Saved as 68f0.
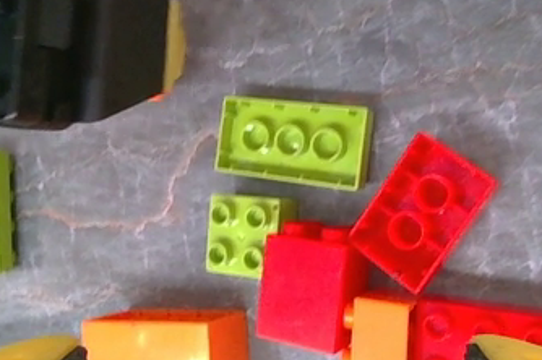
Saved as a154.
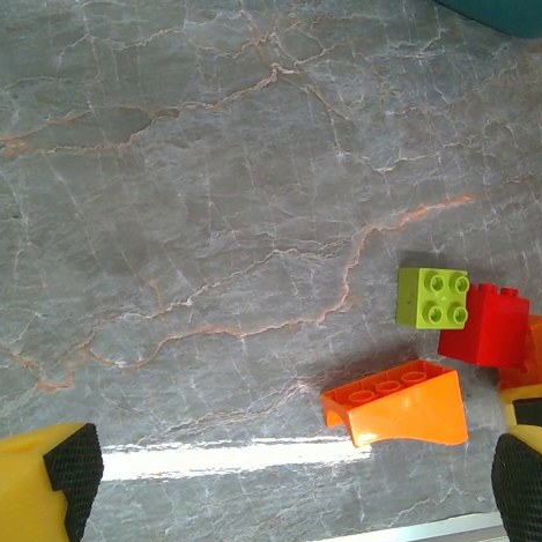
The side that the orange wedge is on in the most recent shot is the right.
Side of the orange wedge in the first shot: left.
